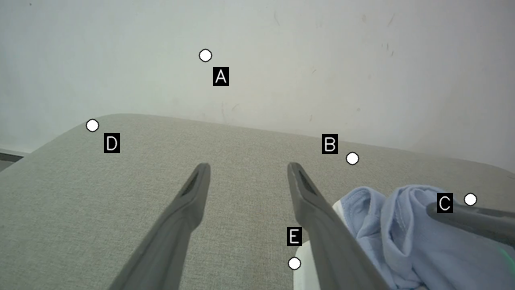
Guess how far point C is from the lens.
0.291 metres.
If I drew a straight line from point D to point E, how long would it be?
0.441 metres.
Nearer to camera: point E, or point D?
Point E.
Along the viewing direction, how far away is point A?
0.530 metres.
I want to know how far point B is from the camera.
0.365 metres.
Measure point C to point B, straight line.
0.183 metres.
